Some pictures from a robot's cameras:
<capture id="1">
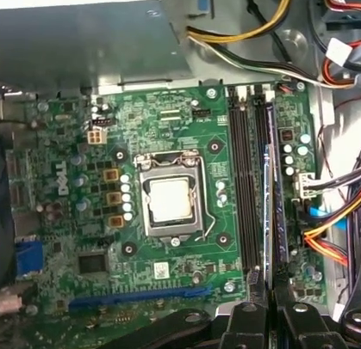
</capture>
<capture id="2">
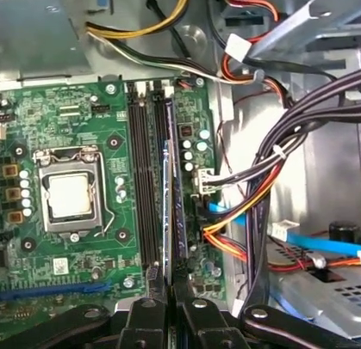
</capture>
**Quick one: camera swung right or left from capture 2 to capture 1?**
Left.

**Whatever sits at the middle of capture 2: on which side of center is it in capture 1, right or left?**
Right.

